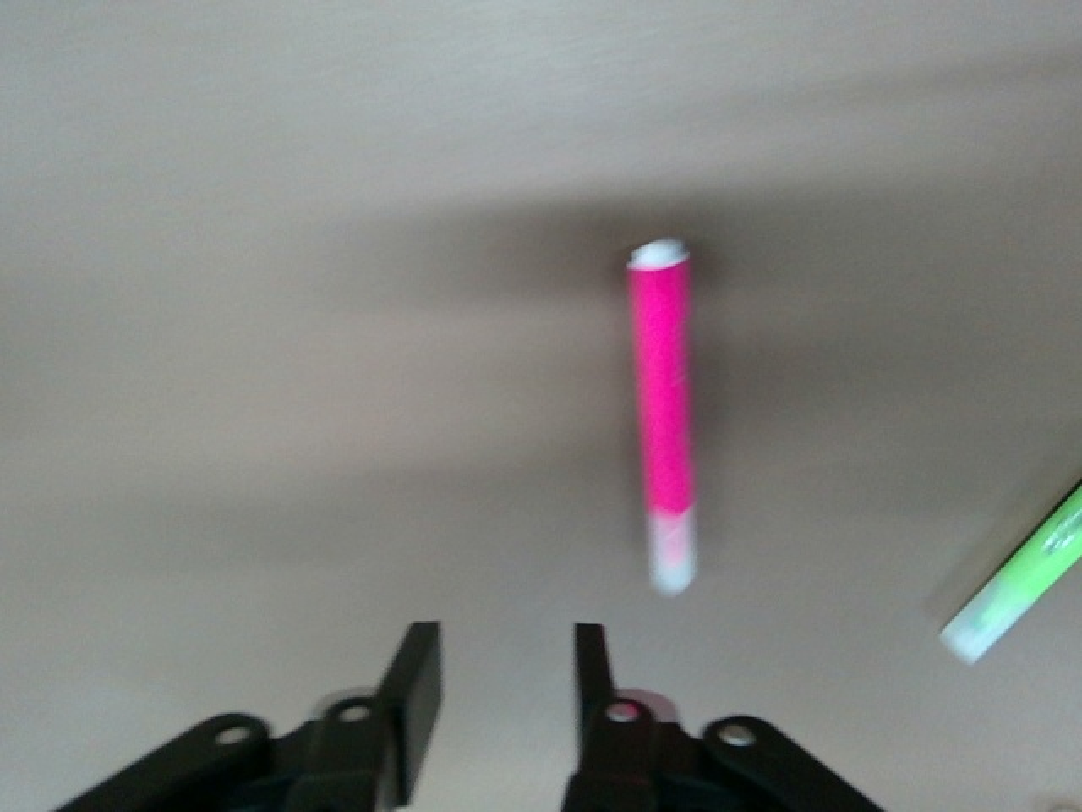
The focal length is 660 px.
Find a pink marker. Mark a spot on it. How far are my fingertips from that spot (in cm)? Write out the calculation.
Where the fingertips would meet: pixel (505, 661), depth: about 16.4 cm
Pink marker: pixel (660, 266), depth: about 20.2 cm
Forward = object depth - fingertip depth = 20.2 - 16.4 = 3.8 cm
Right of the fingertips: about 4.6 cm
Down from the fingertips: about -10.8 cm
Total distance = sqrt(forward^2 + right^2 + down^2) = sqrt(3.8^2 + 4.6^2 + (-10.8)^2) = 12.3 cm
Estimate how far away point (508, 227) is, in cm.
20.9
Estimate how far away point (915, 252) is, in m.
0.207
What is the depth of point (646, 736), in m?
0.111
